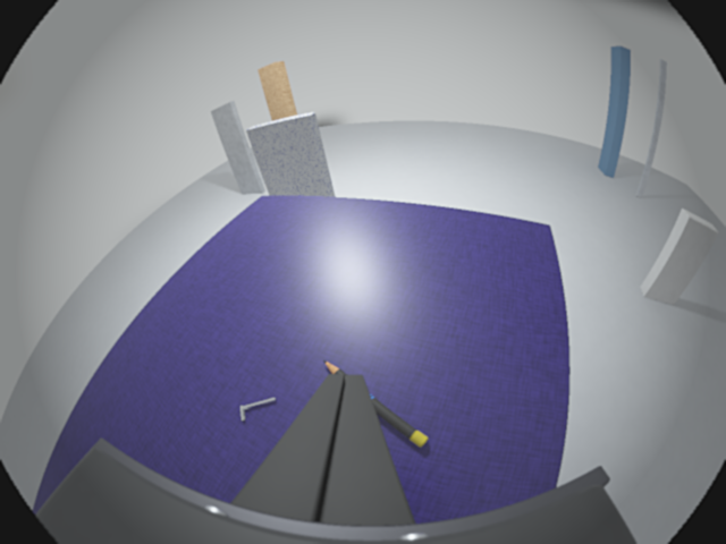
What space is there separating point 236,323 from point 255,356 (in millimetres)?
64

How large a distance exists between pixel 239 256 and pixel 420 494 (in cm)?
41.6

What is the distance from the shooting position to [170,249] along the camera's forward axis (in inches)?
75.20

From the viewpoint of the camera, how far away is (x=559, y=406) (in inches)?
6.17

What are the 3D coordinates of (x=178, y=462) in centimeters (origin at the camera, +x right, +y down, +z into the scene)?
(-19.2, 19.9, 16.0)

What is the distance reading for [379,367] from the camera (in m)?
0.226

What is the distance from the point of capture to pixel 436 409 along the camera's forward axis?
18.7 cm

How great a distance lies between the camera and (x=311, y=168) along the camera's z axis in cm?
133.4

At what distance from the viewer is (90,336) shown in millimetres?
1234

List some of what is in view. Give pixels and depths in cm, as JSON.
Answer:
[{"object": "hex key", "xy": [254, 405], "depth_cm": 20.8}, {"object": "pen", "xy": [389, 415], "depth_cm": 18.2}]

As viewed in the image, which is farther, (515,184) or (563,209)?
(515,184)

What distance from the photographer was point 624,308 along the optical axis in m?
0.774

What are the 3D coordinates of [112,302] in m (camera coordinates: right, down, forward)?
(-2.301, 0.277, 1.513)

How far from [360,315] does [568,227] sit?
171.4 centimetres

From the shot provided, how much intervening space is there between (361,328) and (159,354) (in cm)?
29.6

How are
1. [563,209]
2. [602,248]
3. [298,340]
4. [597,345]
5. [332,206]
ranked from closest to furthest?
[298,340], [332,206], [597,345], [602,248], [563,209]

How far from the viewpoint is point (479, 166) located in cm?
206.1

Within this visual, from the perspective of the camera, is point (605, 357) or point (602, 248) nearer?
point (605, 357)
